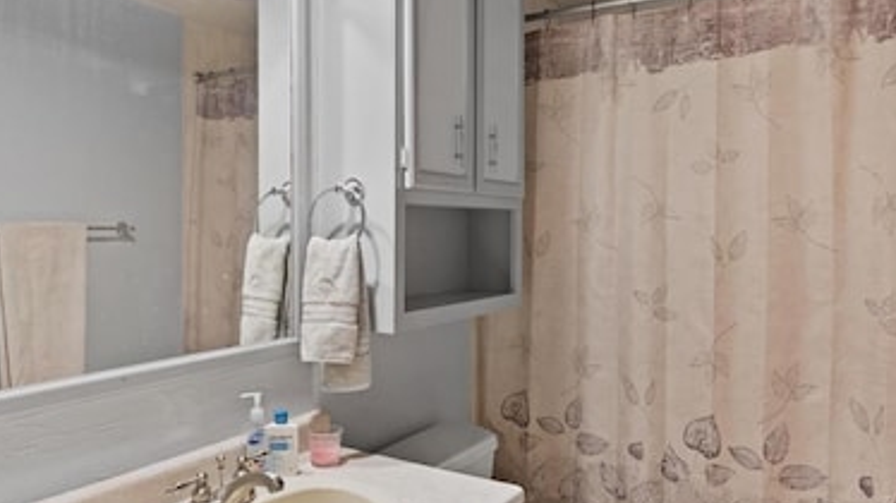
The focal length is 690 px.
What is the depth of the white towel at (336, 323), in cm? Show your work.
Edge pixels: (336, 238), (336, 393)
Real size ≈ 35.5 cm
Apparent size = 393 − 238 = 155 px
Distance from the camera = focal length × real size ÷ apparent size = 690 × 35.5 ÷ 155 = 158.0 cm
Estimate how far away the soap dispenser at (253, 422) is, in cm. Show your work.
Edge pixels: (252, 391), (256, 463)
Real size ≈ 14.7 cm
Apparent size = √((256 − 252)² + (463 − 391)²) = 72 px
Distance from the camera = focal length × real size ÷ apparent size = 690 × 14.7 ÷ 72 = 140.9 cm
